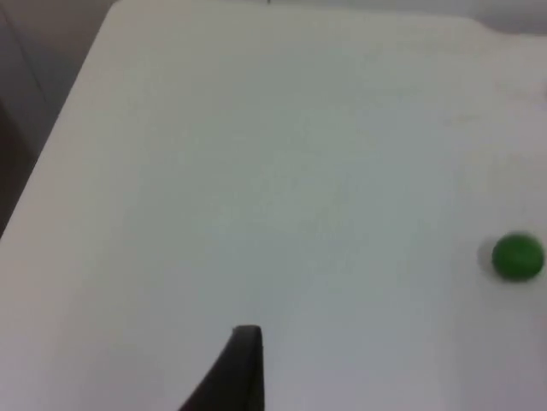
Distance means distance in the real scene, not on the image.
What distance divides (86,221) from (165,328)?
0.14 metres

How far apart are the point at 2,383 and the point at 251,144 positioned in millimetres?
322

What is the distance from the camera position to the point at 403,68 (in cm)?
64.4

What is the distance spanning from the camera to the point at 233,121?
0.59 metres

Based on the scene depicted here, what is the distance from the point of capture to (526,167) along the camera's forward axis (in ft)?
1.83

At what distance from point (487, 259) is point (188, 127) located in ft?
1.11

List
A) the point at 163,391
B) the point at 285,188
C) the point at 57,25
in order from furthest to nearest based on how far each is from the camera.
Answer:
the point at 57,25
the point at 285,188
the point at 163,391

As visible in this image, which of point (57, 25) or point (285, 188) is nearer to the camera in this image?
point (285, 188)

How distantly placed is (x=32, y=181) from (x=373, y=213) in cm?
34.7

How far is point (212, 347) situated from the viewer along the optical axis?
442mm

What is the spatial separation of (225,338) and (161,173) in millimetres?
194

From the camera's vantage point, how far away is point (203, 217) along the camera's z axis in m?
0.52

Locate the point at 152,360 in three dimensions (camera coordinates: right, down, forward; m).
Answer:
(-0.102, 0.120, 0.434)

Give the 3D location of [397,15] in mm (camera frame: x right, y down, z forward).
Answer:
(161, -265, 703)

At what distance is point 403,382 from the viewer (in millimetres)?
430

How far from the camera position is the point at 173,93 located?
614mm

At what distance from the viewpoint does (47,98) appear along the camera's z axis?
3.000 ft

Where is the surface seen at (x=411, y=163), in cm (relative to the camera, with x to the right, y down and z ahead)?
(14.3, -5.5, 55.9)

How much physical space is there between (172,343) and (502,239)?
310 millimetres

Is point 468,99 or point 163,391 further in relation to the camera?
point 468,99

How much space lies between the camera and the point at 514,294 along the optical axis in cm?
47.6

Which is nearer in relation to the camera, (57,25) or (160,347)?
(160,347)

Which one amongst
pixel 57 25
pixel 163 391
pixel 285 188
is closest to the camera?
pixel 163 391
